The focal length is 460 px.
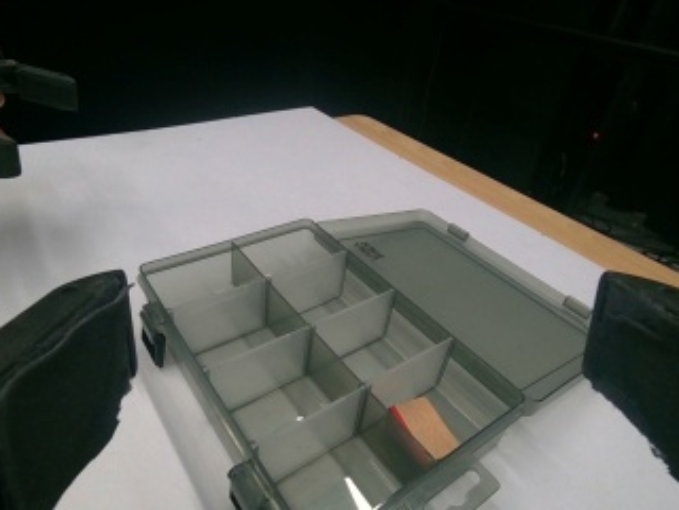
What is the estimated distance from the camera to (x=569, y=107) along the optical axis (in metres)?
1.537

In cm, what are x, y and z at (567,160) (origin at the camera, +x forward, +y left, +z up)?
(171.0, -82.6, 34.3)

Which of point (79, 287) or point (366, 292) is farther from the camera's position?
point (366, 292)

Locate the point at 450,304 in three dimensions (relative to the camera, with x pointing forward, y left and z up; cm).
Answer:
(34.4, -8.1, -3.7)

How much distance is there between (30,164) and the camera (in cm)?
45.5

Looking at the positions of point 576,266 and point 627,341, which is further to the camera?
point 576,266

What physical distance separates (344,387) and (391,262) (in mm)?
148

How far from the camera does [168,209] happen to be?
1.373 feet

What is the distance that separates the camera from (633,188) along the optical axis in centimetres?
182.9

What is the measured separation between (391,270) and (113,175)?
301 millimetres

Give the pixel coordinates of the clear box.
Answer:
[336,351]

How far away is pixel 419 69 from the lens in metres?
1.473

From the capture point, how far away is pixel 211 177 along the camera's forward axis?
1.568ft

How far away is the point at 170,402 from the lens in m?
0.252

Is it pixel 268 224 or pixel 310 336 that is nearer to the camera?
pixel 310 336

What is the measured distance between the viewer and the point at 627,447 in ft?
0.880

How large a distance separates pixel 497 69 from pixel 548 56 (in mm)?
164

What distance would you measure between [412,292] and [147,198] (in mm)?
262
